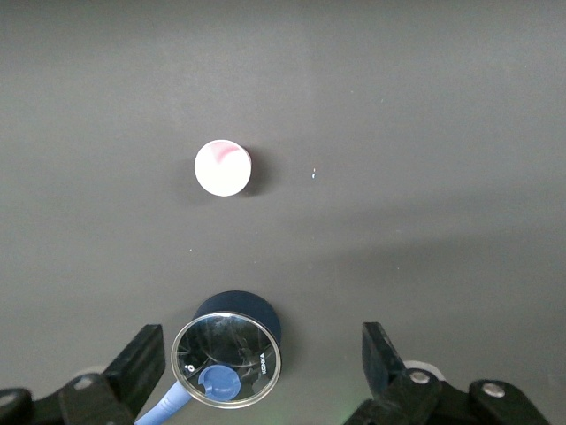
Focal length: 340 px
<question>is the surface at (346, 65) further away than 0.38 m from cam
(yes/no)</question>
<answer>Yes.</answer>
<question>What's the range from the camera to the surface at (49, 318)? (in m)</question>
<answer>The camera is 0.612 m from the surface at (49, 318).</answer>
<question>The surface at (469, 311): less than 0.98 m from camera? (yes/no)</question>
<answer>Yes.</answer>
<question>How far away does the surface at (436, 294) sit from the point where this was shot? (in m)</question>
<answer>It's roughly 0.574 m from the lens.</answer>
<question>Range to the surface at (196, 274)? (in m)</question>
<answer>0.581 m.</answer>
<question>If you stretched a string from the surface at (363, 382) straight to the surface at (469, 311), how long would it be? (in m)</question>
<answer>The distance is about 0.225 m.</answer>
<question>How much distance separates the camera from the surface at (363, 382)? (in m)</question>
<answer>It's 0.620 m away.</answer>
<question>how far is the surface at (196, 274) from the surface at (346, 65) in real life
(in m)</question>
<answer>They're about 0.406 m apart.</answer>
